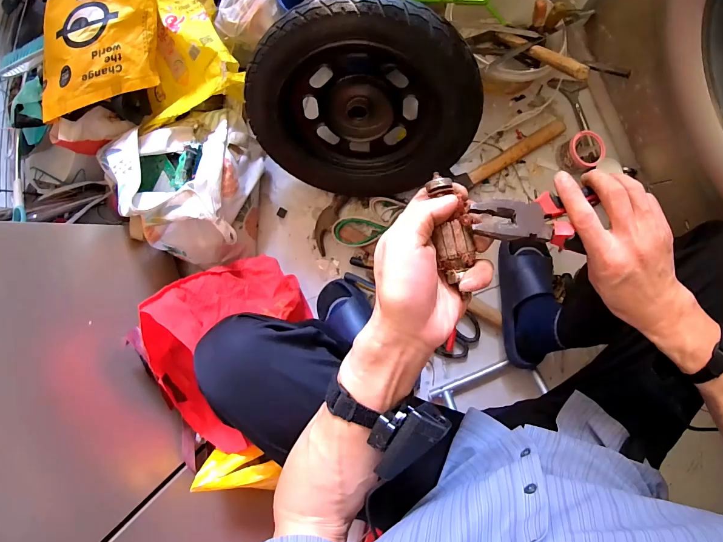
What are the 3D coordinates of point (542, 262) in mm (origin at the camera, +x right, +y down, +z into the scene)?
(339, -13, 646)

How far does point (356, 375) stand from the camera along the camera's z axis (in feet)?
0.946

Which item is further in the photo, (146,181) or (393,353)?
(146,181)

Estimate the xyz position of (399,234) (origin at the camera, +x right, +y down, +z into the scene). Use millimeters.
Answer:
(27, -26, 264)

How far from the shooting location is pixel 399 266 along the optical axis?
0.841 feet

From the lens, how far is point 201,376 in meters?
0.345

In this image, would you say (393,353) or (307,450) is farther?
(307,450)

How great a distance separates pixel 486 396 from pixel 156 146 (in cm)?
89.0

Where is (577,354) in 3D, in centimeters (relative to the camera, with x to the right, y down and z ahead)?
(46.2, 19.3, 70.3)

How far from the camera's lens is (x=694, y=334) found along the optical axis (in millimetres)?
231

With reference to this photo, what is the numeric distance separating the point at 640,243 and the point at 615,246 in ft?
0.074

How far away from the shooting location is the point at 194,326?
0.484 m

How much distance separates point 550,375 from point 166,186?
916 mm

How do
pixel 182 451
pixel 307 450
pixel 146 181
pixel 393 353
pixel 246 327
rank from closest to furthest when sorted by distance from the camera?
pixel 393 353 → pixel 307 450 → pixel 246 327 → pixel 182 451 → pixel 146 181

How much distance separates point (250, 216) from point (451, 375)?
0.536m

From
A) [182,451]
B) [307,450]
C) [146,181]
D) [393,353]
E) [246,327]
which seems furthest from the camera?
[146,181]

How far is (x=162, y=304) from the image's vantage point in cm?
44.9

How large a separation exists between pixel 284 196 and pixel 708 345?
30.48 inches

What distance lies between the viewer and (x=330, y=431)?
29.8cm

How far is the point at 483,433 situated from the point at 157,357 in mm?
465

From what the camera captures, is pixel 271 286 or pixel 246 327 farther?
pixel 271 286

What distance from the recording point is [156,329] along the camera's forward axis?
490 mm

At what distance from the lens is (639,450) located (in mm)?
310
